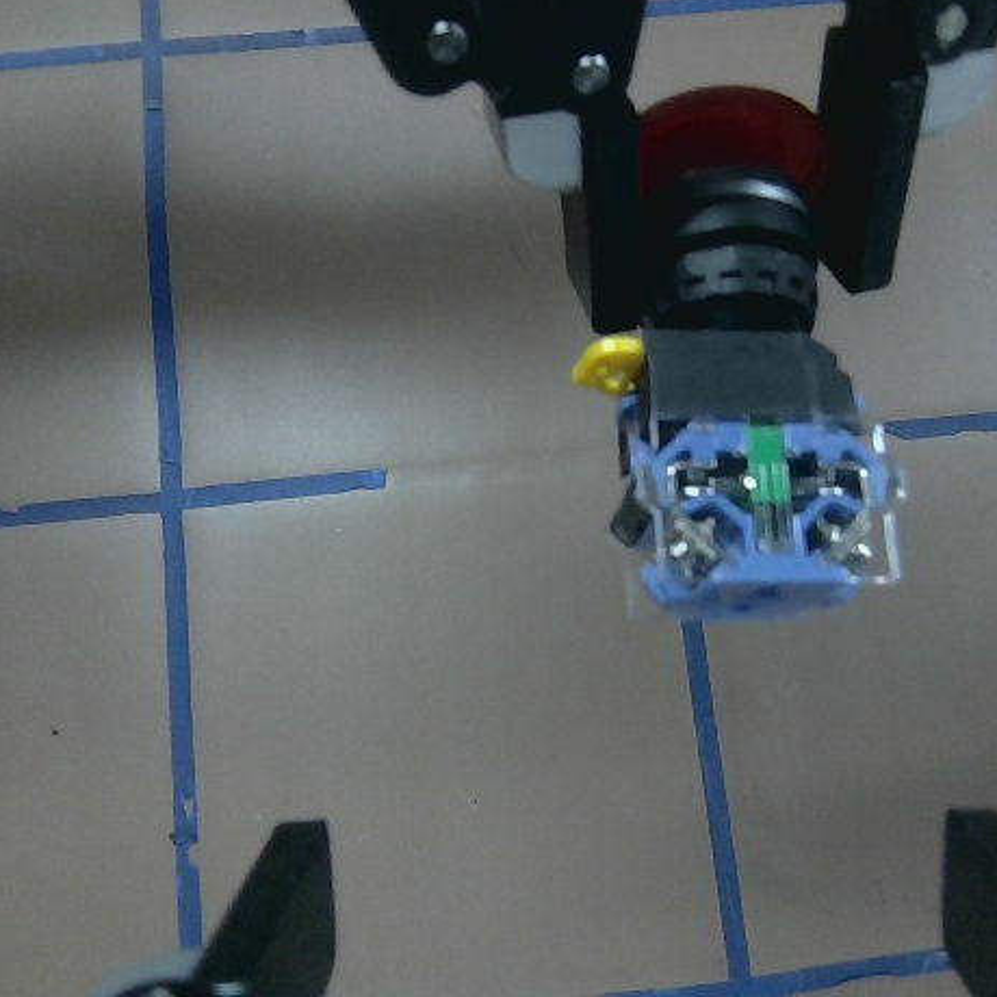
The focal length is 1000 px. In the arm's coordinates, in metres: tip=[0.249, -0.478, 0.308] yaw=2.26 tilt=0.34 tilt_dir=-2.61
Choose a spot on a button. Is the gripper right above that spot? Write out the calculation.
Button: pixel (759, 480)
Spot straight below the gripper: (553, 769)
Error right in the picture ≈ 0.025 m
Error up in the picture ≈ 0.060 m
Picture right, in the arm's axes = (cos(yaw), sin(yaw)) = (cos(2.26), sin(2.26)) = (-0.636, 0.772)
Picture up, in the arm's axes = (-sin(yaw), cos(yaw)) = (-0.772, -0.636)
Move = error right × picture right + error up × picture up = 0.025 × (-0.636, 0.772) + 0.060 × (-0.772, -0.636) = (-0.062, -0.019) m
Goal = tip + move = (0.249, -0.478) + (-0.062, -0.019) = (0.187, -0.497) m
Length of the move = √((-0.062)² + (-0.019)²) = 0.065 m
Lined up (within 0.02 m)? 0.065 ≥ 0.02, so no
